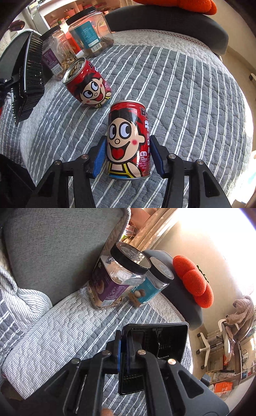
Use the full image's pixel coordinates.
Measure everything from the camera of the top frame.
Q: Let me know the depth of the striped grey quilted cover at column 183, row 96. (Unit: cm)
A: 14.9 centimeters
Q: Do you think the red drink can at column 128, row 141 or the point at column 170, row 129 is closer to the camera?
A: the red drink can at column 128, row 141
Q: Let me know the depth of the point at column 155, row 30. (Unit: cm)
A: 25.8 centimeters
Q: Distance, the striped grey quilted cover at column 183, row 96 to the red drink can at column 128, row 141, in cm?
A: 12.4 centimeters
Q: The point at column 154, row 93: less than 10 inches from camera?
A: yes
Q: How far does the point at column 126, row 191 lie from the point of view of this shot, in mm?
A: 107 millimeters
